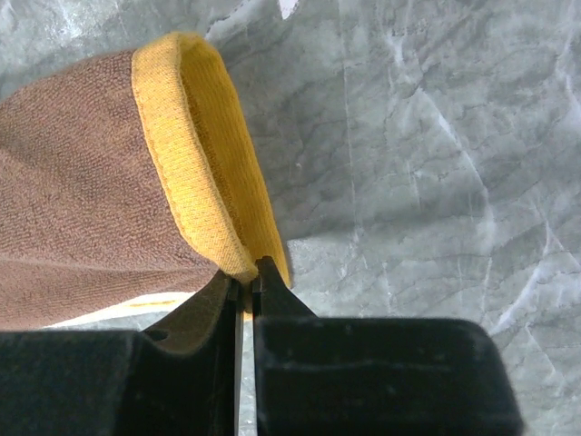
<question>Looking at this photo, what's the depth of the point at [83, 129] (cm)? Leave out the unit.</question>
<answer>13.9</answer>
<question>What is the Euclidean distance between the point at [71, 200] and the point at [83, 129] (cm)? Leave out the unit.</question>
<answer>2.8</answer>
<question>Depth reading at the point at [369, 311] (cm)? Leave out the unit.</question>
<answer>17.1</answer>
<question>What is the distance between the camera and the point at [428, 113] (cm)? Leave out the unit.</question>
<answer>13.0</answer>
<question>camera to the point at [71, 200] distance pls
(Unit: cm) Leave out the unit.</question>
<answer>14.7</answer>
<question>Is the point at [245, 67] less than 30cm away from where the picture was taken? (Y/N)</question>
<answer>Y.</answer>
